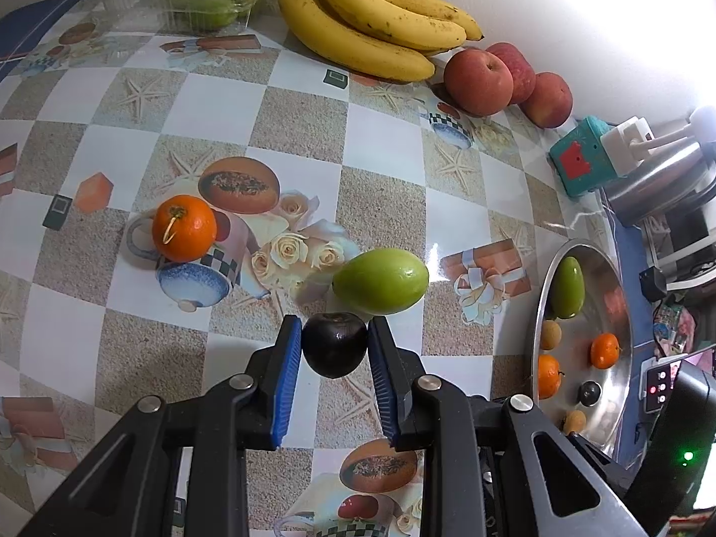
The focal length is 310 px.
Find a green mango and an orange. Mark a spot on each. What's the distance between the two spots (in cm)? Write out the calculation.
Green mango: pixel (380, 280), depth ≈ 16.0 cm
Orange: pixel (183, 227), depth ≈ 14.3 cm
Gap in the image plane ≈ 10.4 cm
Depth gap = 16.0 - 14.3 = 1.7 cm
Distance = √(gap in the image plane² + depth gap²) = √(10.4² + 1.7²) = 10.5 cm
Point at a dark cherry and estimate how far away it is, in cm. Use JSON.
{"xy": [334, 343], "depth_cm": 11.9}
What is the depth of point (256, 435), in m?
0.07
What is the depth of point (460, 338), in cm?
19.9
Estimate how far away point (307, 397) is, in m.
0.16
